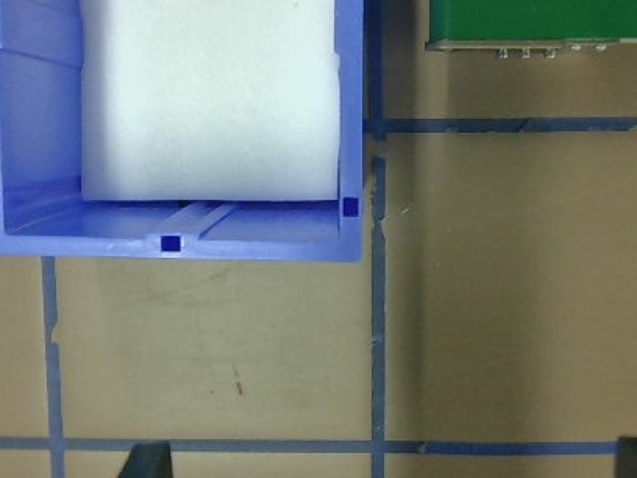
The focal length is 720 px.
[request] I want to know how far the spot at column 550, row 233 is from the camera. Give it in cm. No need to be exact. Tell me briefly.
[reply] It's about 52 centimetres away.
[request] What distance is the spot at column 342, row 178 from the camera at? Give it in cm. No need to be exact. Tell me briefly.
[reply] The spot at column 342, row 178 sits about 38 centimetres away.
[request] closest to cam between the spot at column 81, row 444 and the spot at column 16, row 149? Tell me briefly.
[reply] Should be the spot at column 16, row 149.
